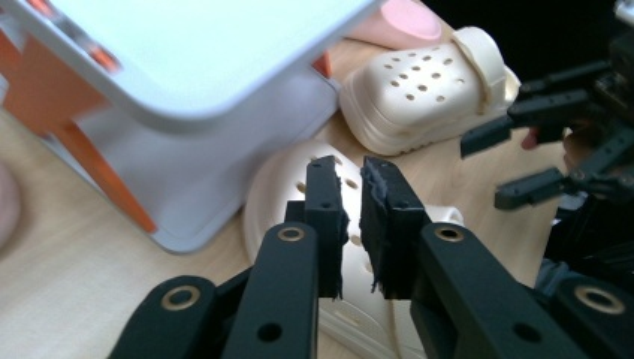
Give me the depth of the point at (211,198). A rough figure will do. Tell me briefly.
The camera sees the point at (211,198) at a depth of 26 centimetres.
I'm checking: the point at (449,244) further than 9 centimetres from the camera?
No.
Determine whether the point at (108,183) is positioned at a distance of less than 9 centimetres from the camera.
No.
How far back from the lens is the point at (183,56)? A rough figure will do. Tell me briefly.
The point at (183,56) has a depth from the camera of 11 centimetres.
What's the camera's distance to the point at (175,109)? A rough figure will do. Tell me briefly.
In camera coordinates, the point at (175,109) has a depth of 10 centimetres.
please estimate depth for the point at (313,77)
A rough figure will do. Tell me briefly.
Seen from the camera, the point at (313,77) lies at a depth of 35 centimetres.
